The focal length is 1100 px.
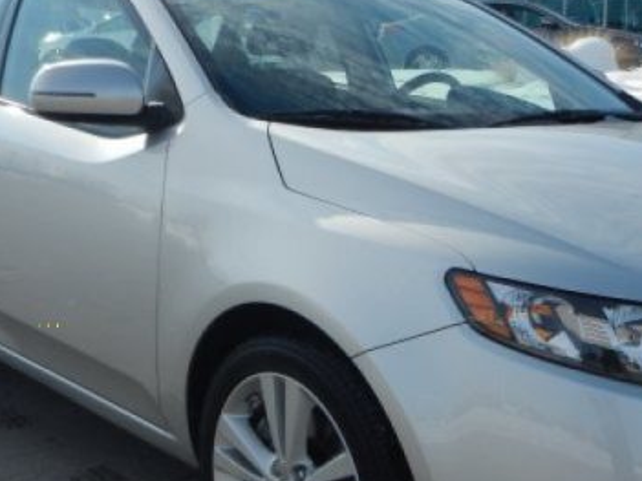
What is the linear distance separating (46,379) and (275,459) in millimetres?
1176

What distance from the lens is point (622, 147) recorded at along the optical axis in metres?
2.84

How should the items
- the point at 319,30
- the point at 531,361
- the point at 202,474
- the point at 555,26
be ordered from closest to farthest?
the point at 531,361 → the point at 202,474 → the point at 319,30 → the point at 555,26

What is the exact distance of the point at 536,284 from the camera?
2.08m

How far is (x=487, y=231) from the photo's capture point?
86.3 inches

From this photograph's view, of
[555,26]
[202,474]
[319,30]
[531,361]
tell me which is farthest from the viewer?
[555,26]

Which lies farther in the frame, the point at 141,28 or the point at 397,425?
the point at 141,28

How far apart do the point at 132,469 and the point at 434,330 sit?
6.01 feet

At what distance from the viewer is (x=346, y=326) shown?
225cm

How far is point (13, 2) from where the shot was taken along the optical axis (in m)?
3.79

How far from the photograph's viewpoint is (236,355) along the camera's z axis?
2563 millimetres

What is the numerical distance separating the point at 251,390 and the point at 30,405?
192 cm

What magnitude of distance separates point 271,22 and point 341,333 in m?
1.28

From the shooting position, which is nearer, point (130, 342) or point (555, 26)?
point (130, 342)

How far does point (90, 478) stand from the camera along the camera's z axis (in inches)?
141

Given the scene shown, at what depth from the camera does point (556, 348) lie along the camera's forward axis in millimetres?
2038

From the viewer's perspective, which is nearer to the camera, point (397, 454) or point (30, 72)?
point (397, 454)

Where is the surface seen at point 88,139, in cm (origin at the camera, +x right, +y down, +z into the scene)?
(-65, -28, 313)

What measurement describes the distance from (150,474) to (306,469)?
1268 mm

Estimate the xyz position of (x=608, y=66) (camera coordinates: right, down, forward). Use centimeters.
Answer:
(381, -230, 1426)

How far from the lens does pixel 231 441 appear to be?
2647 millimetres

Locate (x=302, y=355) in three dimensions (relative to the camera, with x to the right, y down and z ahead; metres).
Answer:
(-0.04, 0.25, 2.36)

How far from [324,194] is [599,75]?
1806mm
